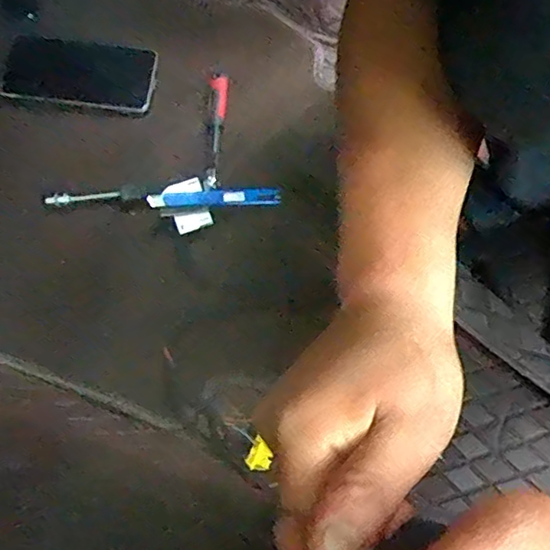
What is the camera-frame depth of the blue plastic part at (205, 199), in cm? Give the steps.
Edge pixels: (146, 200), (280, 196)
Actual span across the view ≈ 12.9 cm
Span in pixels = √((280 - 146)² + (200 - 196)²) = 134 px
Focal length ≈ 550 px
Distance = focal length × actual span / span in pixels = 550 × 12.9 / 134 = 52.9 cm
